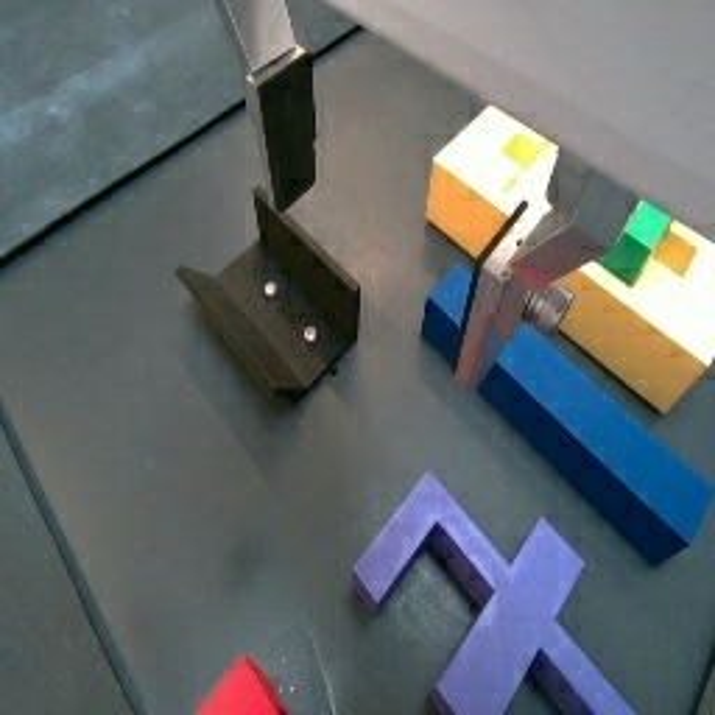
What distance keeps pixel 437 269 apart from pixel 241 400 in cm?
19.1

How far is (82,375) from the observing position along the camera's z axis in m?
0.341

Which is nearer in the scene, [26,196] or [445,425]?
[445,425]

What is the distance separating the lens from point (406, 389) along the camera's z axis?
0.338m

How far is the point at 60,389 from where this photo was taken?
33.5 centimetres

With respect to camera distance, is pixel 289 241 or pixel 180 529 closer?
pixel 180 529

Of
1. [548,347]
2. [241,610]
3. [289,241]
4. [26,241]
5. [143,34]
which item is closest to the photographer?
[241,610]

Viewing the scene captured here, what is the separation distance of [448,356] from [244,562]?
0.617 feet

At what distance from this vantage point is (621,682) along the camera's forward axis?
0.832 ft

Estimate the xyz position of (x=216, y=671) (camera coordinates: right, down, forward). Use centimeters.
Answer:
(-7.8, 13.9, 25.5)

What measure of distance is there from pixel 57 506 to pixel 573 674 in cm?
33.0

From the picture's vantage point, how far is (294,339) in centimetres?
35.1

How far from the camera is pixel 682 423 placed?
1.066ft

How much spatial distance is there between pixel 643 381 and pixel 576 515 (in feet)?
0.319

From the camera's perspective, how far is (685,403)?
0.333 m

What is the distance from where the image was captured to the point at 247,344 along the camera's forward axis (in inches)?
12.42

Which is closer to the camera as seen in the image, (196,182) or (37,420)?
(37,420)

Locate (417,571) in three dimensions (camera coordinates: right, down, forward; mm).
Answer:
(44, 104, 280)

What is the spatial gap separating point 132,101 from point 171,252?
19.1 cm

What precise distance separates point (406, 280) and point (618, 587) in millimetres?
230

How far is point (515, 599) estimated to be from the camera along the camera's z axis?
0.245 m

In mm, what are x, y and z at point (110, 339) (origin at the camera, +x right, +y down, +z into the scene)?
(-197, -11, 356)

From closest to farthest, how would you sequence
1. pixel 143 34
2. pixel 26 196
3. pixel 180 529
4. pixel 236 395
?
1. pixel 180 529
2. pixel 236 395
3. pixel 26 196
4. pixel 143 34
